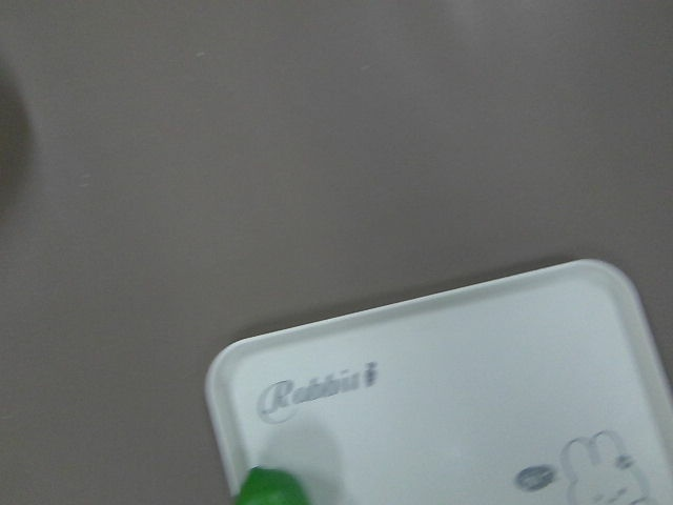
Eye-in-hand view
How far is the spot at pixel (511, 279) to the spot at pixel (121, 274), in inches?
11 inches

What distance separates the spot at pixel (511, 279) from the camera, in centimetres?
34 centimetres

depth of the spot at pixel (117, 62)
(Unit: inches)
14 inches

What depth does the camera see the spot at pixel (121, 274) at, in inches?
14 inches

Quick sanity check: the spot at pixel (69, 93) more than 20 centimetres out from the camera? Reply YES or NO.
YES

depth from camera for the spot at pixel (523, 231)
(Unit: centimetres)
35 centimetres

